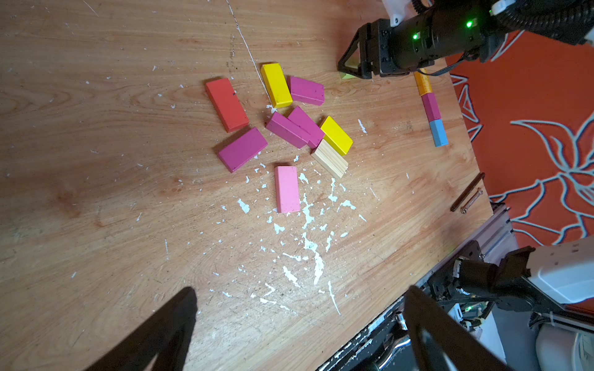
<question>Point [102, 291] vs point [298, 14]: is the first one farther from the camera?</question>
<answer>Nope</answer>
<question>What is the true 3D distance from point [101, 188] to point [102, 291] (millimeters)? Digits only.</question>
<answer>93</answer>
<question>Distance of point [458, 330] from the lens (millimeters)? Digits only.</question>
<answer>69</answer>
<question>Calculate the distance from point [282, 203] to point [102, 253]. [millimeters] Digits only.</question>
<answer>190</answer>
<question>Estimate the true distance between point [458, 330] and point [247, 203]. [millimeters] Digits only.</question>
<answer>236</answer>
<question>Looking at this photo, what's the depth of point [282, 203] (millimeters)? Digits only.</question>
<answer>280</answer>
